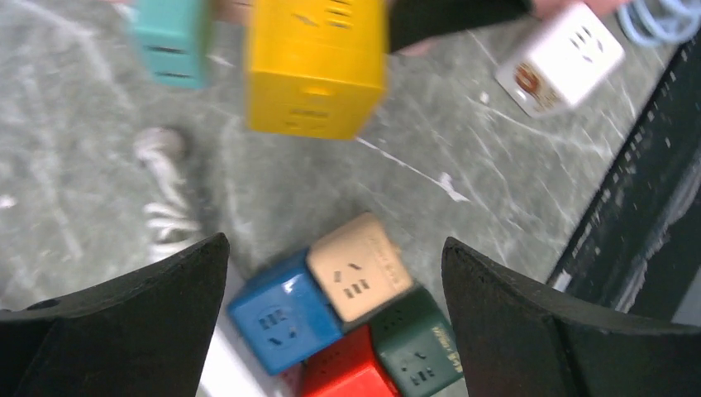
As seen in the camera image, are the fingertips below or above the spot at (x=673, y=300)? above
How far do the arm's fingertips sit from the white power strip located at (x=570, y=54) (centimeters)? 23.1
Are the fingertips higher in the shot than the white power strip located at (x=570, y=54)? no
